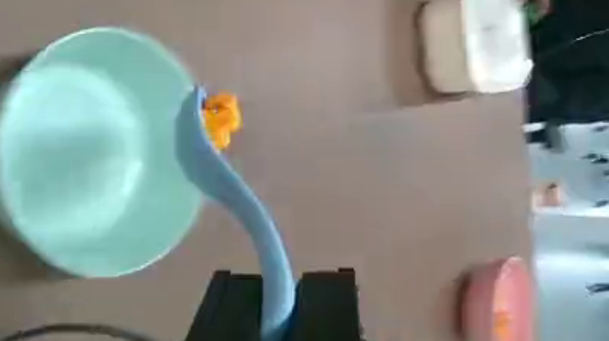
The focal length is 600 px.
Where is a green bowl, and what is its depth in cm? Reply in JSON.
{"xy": [88, 149], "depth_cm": 32.3}
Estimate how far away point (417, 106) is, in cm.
66.7
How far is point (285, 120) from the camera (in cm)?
46.9
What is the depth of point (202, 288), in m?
0.39
